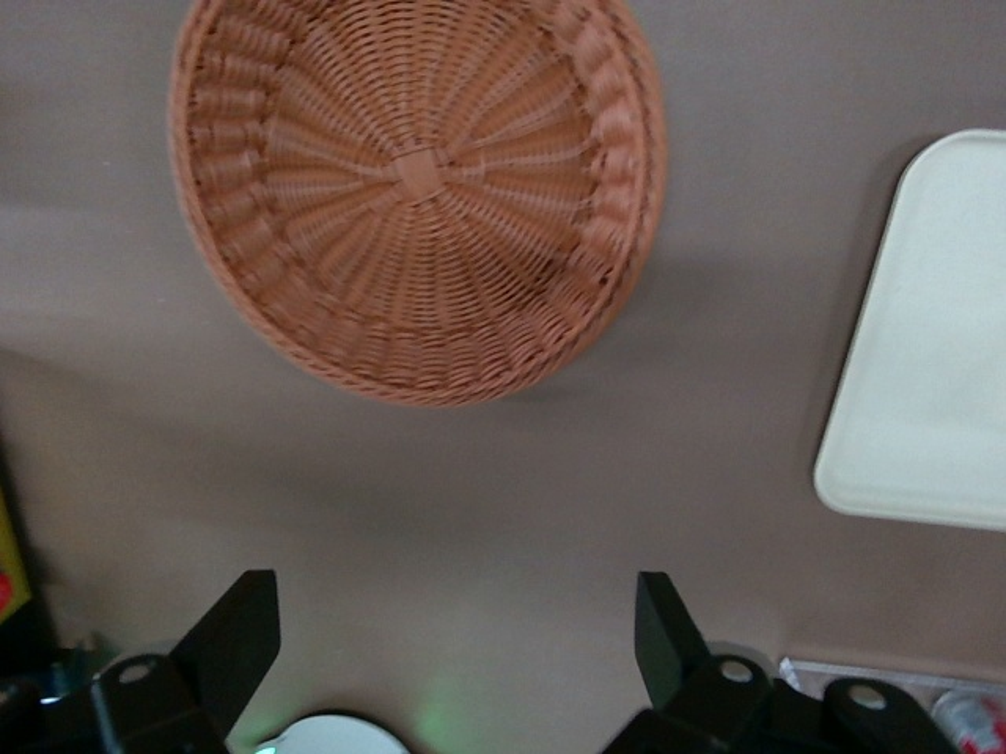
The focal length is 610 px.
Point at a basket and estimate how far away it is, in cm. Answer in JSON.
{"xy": [417, 189], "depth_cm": 40.4}
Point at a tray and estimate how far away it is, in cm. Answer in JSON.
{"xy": [928, 379], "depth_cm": 42.0}
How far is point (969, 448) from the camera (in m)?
0.436
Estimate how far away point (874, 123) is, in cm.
36.7
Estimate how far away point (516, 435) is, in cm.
47.4
